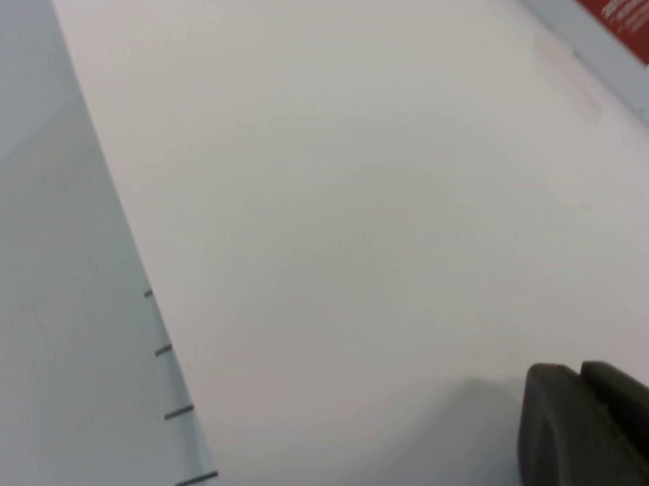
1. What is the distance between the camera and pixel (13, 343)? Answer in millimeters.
around 473 millimeters
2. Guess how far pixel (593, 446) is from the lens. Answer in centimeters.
around 8.2 centimeters
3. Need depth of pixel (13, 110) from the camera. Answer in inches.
around 19.3 inches
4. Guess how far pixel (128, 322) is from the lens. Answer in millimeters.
around 416 millimeters
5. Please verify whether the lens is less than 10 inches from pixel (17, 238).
no
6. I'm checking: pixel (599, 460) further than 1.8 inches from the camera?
yes
